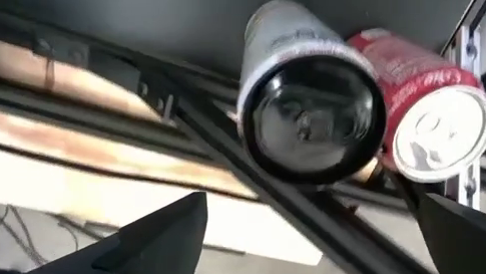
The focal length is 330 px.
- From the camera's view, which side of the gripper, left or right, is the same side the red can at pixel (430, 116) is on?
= right
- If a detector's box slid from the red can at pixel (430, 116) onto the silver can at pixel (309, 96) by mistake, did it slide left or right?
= left
